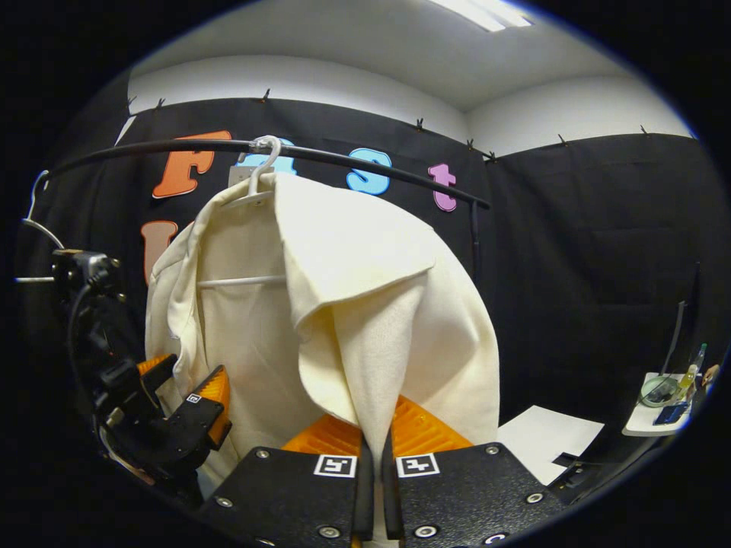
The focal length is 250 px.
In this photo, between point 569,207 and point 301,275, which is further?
point 569,207

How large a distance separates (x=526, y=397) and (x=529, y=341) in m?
0.38

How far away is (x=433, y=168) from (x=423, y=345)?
1.19 metres

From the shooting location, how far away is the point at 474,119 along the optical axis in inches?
70.89

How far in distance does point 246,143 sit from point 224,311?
0.761ft

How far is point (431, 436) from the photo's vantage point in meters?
0.08

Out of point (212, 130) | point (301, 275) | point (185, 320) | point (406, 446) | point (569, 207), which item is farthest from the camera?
point (569, 207)

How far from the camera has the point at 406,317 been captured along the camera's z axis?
0.11 metres

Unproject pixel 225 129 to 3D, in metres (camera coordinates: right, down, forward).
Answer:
(-0.584, -0.681, 0.707)

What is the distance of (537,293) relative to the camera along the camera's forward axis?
1.04m

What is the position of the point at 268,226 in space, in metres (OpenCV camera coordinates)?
(-0.102, -0.057, 0.236)

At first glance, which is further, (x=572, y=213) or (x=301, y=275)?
(x=572, y=213)

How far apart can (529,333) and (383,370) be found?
1.32 meters

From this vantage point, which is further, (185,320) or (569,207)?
(569,207)

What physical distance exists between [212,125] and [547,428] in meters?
1.92

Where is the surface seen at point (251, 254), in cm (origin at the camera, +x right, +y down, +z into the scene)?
(-12.1, -2.4, 23.8)

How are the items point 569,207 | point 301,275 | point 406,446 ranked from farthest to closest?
1. point 569,207
2. point 301,275
3. point 406,446

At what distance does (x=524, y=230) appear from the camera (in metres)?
1.12

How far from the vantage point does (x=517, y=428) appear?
0.59 m

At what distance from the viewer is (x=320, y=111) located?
0.86 m

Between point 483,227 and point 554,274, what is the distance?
0.49 metres

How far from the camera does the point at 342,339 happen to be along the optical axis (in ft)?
0.36

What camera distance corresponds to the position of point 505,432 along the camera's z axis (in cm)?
57.9
